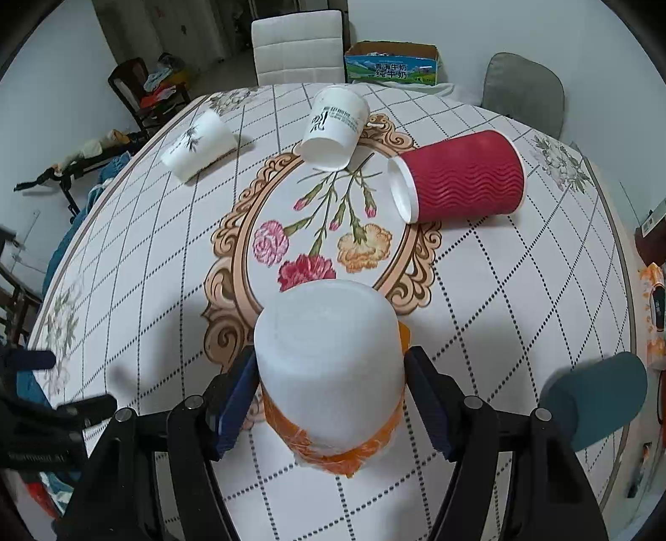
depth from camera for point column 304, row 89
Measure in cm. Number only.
28.7
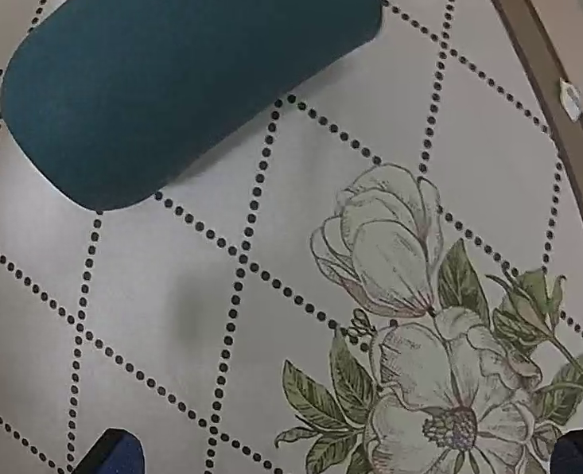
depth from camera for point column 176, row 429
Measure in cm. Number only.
19.9
